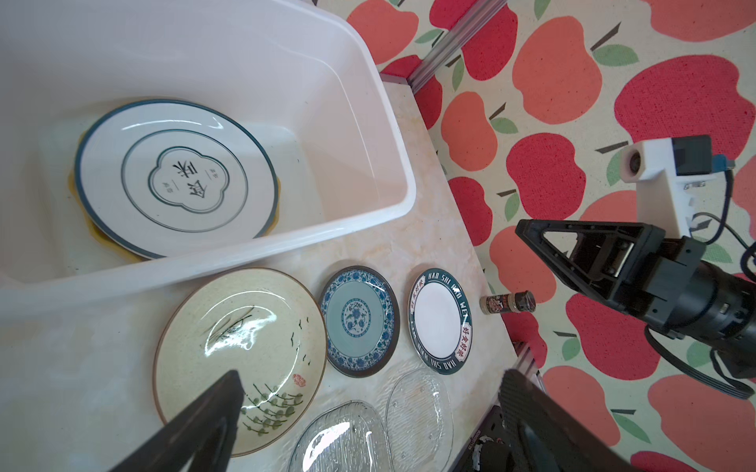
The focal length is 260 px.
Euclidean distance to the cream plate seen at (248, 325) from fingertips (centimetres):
27.3
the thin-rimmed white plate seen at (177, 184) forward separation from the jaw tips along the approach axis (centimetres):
22.1
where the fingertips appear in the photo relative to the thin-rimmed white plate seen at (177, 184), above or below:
below
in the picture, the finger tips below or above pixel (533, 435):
above
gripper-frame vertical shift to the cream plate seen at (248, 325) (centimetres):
down: 14.9
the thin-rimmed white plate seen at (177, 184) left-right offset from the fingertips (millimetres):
left: 217
